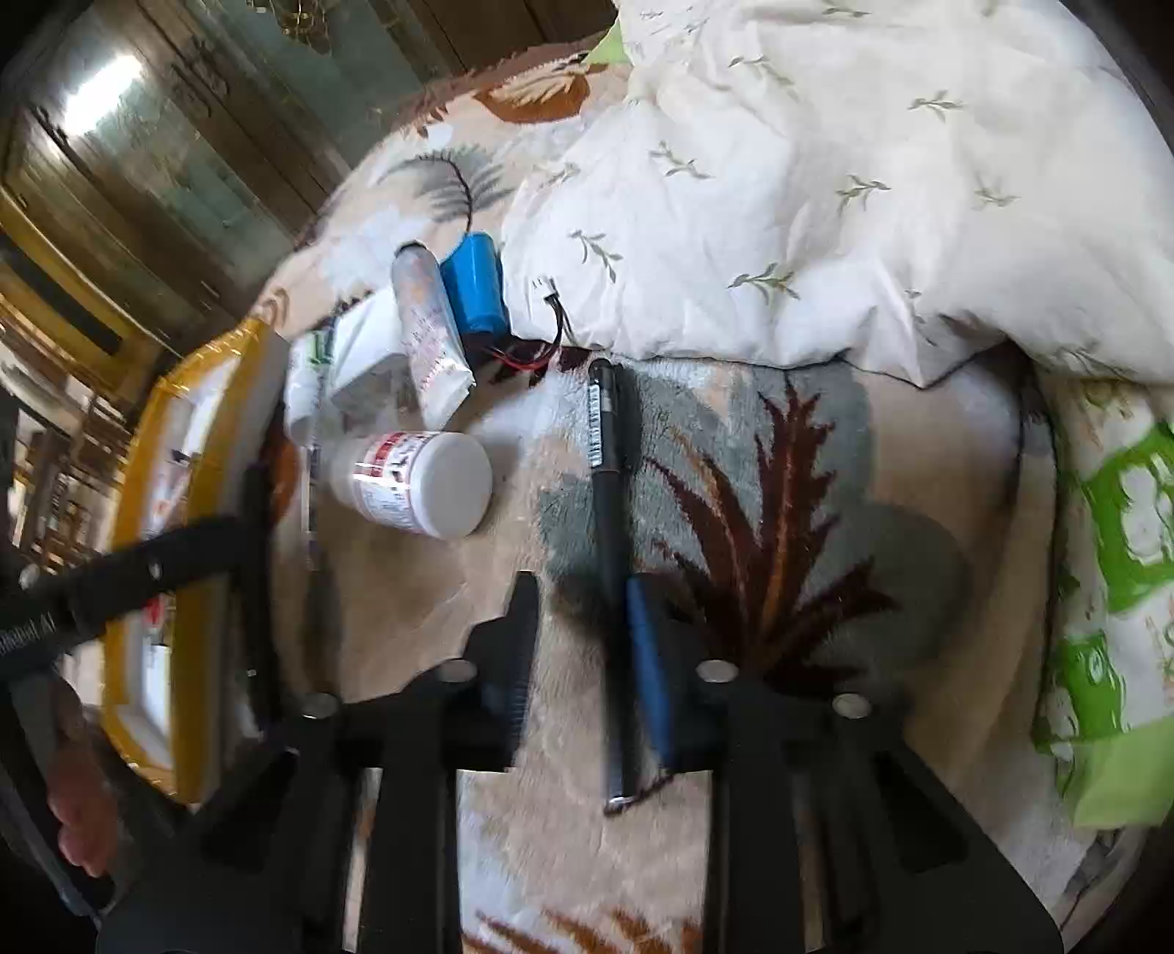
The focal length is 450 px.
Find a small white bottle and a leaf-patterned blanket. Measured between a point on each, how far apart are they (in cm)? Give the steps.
Small white bottle: at (422, 481), depth ≈ 12.9 cm
Leaf-patterned blanket: at (853, 528), depth ≈ 11.2 cm
Offset in the image plane ≈ 12.5 cm
Depth offset = 12.9 - 11.2 = 1.7 cm
Straight-line distance = √(offset in the image plane² + depth offset²) = √(12.5² + 1.7²) = 12.6 cm
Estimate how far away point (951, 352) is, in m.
0.094
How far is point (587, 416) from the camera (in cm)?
15.3
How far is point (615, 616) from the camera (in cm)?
12.3
